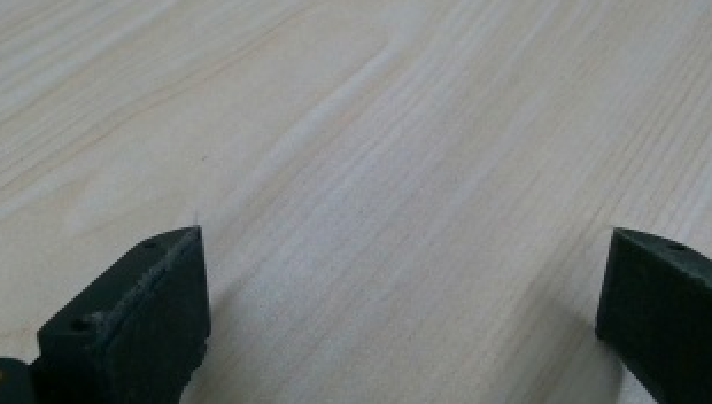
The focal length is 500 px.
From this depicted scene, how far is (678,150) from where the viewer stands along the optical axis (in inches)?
4.87

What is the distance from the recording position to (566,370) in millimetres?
97

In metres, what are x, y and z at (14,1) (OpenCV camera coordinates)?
(-0.103, -0.061, 0.154)

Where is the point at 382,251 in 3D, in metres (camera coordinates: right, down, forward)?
(0.006, 0.011, 0.111)

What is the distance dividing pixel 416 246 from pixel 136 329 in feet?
0.21

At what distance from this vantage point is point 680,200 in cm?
11.6

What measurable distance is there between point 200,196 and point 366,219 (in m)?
0.04

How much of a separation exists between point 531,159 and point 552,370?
0.05 m

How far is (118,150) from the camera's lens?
0.410ft

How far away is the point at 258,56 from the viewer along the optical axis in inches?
5.56

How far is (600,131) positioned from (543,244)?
0.123 feet

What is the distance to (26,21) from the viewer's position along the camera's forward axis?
0.15 m

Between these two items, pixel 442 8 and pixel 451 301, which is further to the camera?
pixel 442 8

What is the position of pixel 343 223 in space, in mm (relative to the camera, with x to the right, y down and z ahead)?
(-3, 5, 114)

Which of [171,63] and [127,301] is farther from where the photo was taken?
[171,63]

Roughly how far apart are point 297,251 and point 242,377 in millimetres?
29

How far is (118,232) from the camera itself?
0.372 feet

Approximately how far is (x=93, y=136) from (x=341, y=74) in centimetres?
6.6

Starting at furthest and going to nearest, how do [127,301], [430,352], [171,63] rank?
1. [171,63]
2. [430,352]
3. [127,301]

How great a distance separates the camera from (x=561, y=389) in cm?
9.5

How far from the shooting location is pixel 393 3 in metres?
0.15

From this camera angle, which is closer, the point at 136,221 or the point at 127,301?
the point at 127,301

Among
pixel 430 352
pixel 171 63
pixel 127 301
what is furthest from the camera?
pixel 171 63
